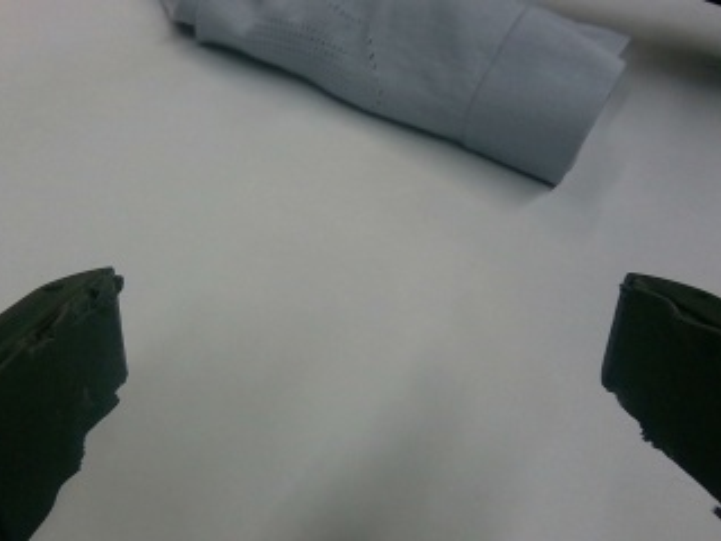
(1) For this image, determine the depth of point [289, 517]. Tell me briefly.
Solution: Approximately 0.145 m.
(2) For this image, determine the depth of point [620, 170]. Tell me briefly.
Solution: Approximately 0.285 m.
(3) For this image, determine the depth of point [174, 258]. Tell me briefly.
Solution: Approximately 0.200 m.
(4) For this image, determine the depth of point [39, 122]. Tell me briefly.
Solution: Approximately 0.242 m.
